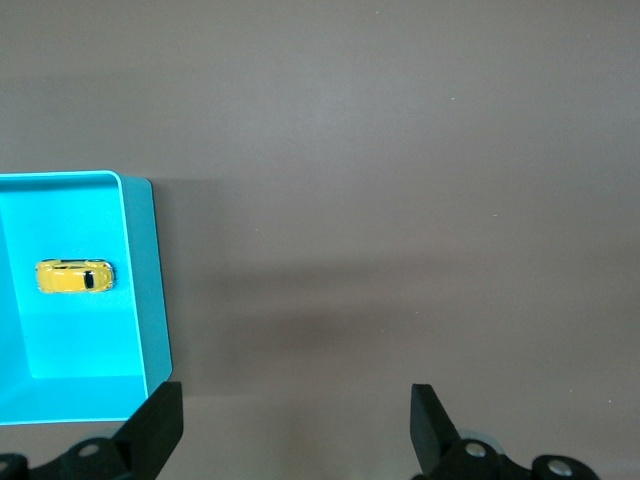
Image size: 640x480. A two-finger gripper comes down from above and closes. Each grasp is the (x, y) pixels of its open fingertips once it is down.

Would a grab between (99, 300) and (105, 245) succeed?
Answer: Yes

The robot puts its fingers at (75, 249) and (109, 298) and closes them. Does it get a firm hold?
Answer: Yes

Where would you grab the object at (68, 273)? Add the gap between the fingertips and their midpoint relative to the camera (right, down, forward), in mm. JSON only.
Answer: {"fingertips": [[77, 253], [81, 293]], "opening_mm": 60, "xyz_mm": [-358, 43, 564]}

